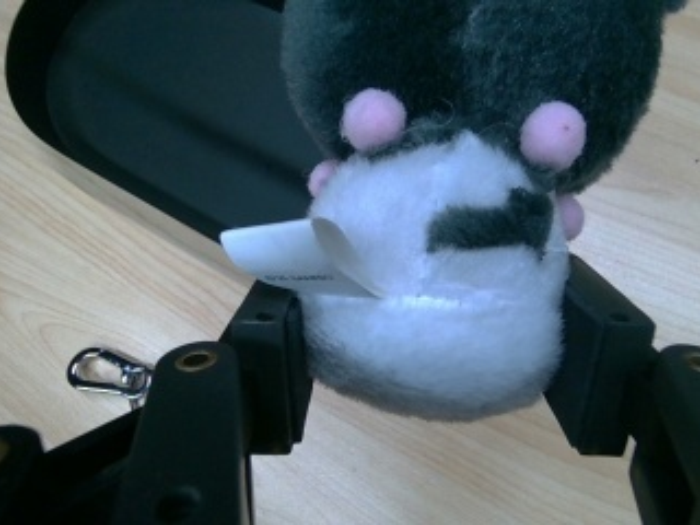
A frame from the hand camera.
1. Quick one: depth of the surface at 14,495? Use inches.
2.1
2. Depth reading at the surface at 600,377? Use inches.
2.9
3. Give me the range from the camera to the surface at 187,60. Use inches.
11.8
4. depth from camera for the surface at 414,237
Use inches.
3.0
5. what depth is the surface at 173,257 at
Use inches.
10.9
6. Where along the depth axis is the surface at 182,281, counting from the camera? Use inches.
10.7
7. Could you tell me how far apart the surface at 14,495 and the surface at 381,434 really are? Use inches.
7.8
